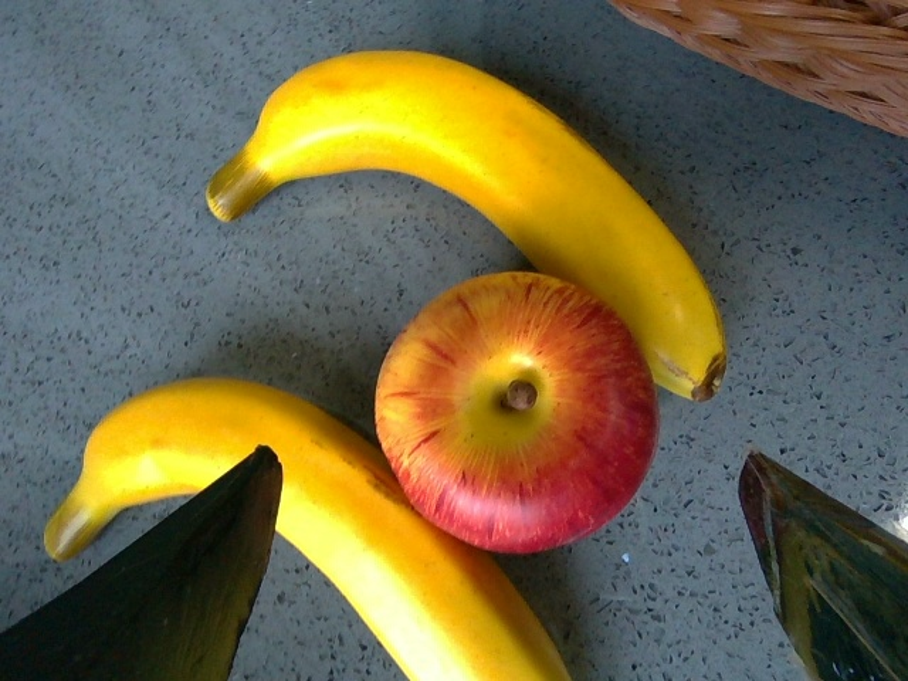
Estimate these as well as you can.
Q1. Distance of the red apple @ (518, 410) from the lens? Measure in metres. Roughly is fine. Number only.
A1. 0.14

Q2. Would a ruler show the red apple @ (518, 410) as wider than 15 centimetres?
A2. no

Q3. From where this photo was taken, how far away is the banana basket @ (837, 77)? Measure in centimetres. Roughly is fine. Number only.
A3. 18

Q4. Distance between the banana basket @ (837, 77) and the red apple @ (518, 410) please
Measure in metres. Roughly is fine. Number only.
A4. 0.16

